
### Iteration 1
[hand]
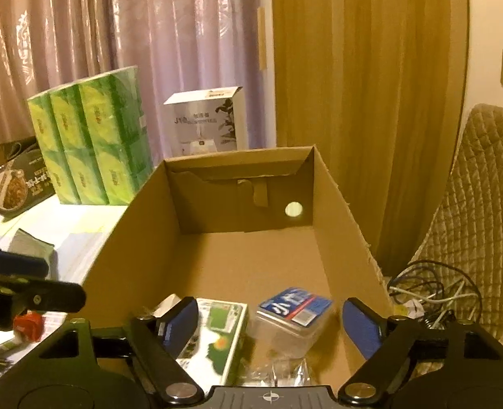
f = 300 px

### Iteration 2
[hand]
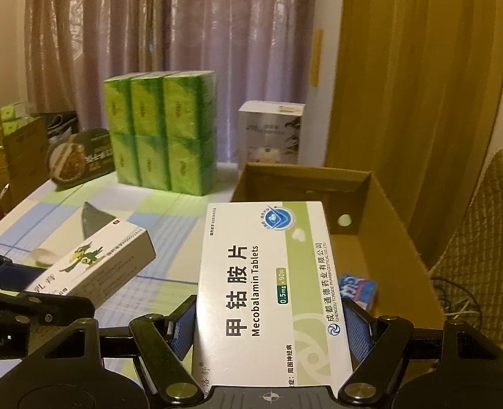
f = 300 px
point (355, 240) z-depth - 20.7 inches.
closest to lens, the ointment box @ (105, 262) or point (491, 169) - The ointment box @ (105, 262).
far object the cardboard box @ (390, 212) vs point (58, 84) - Point (58, 84).
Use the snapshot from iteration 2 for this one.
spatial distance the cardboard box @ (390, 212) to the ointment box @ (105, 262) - 13.5 inches.
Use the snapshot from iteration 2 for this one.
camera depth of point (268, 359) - 4.3 inches.
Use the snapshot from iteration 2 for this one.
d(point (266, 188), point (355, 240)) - 7.3 inches.
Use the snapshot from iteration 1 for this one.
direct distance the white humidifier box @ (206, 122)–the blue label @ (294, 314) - 15.5 inches.
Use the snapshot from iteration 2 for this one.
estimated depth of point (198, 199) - 25.5 inches.
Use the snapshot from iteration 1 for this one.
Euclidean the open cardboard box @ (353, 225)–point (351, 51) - 20.9 inches.
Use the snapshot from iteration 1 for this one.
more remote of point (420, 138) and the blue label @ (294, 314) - Point (420, 138).
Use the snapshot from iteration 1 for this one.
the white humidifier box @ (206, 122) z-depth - 21.3 inches.
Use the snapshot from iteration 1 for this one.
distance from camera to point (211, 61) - 53.0 inches.
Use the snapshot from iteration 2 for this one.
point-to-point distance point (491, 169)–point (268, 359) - 31.9 inches.
